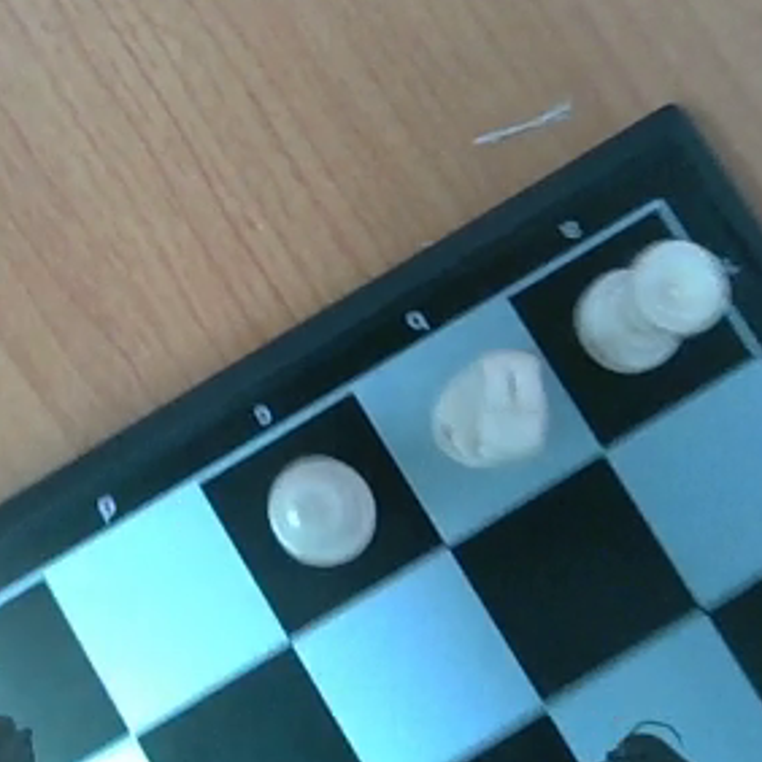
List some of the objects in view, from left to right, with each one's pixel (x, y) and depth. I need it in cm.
1. white chess piece: [322, 512]; 17.9 cm
2. white chess piece: [493, 412]; 14.7 cm
3. white chess piece: [609, 325]; 17.4 cm
4. white chess piece: [679, 287]; 15.4 cm

